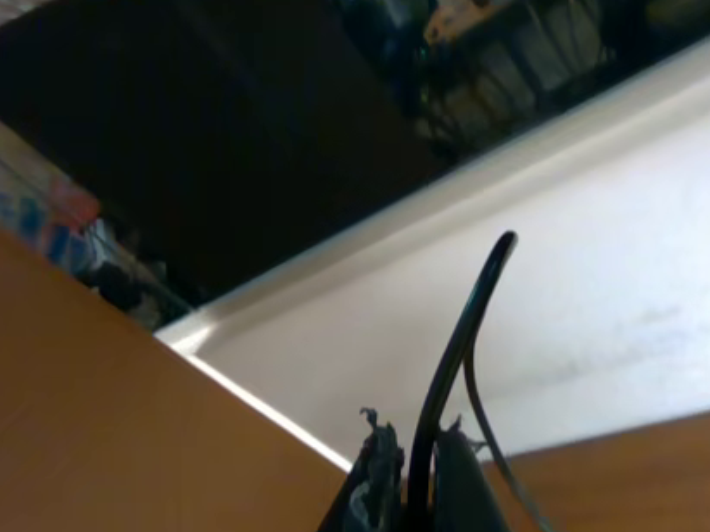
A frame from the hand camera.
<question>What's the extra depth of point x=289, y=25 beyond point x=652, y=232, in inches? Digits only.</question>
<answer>15.6</answer>
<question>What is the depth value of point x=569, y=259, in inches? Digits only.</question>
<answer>19.7</answer>
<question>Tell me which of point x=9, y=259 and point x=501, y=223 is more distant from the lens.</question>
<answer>point x=9, y=259</answer>
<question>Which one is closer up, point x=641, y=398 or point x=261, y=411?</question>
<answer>point x=641, y=398</answer>
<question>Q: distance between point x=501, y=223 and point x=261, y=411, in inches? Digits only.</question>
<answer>18.4</answer>
